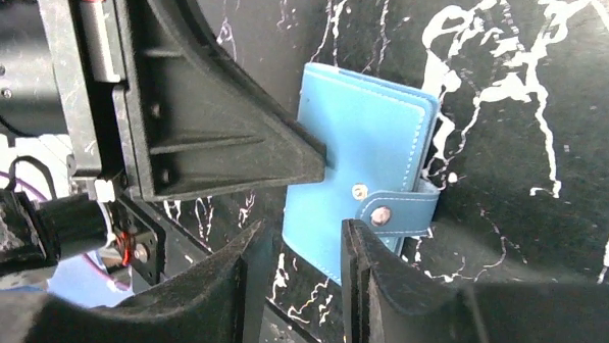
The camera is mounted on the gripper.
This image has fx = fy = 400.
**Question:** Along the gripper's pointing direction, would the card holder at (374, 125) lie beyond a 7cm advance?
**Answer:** nope

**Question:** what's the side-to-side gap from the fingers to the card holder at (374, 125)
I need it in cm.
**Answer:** right: 3.1cm

